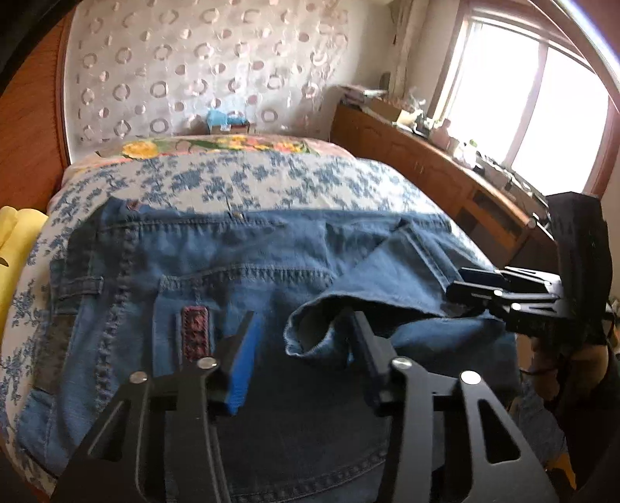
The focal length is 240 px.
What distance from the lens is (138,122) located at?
1266 millimetres

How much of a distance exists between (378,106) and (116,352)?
2039mm

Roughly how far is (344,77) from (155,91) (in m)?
1.581

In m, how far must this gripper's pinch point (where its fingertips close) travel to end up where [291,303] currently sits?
0.029

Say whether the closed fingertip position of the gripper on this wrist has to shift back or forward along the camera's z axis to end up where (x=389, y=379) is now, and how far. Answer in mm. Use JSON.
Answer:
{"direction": "back", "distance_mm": 62}

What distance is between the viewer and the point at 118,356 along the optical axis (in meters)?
0.100

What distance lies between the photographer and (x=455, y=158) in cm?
118.6

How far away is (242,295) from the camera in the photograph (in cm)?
15.1

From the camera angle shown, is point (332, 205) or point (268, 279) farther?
point (332, 205)

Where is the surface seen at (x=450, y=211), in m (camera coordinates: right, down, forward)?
(0.881, -0.290, 1.223)

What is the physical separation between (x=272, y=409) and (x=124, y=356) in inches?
3.56

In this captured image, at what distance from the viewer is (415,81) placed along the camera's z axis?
4.683ft

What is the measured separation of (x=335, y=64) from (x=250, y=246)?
218.1 centimetres

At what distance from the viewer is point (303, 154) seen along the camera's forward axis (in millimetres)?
445

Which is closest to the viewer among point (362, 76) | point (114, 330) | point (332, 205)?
point (114, 330)

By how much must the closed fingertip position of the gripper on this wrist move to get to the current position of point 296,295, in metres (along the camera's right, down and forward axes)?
(-0.005, -0.010, 0.032)

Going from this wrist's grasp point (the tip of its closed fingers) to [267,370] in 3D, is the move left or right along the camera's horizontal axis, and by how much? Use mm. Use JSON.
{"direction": "left", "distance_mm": 20}

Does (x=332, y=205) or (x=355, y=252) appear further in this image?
(x=332, y=205)

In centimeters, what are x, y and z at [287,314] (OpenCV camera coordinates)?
(-1.0, 3.5, 15.1)

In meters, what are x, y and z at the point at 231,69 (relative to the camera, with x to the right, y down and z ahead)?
(-0.550, -1.444, 1.331)

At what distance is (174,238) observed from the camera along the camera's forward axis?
165 mm

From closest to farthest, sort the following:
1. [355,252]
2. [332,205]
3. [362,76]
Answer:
[355,252] → [332,205] → [362,76]

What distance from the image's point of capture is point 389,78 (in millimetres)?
1600

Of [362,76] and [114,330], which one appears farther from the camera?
[362,76]

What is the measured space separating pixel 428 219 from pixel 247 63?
6.087ft

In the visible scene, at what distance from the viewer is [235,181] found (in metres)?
0.315

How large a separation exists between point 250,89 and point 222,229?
1.912 metres
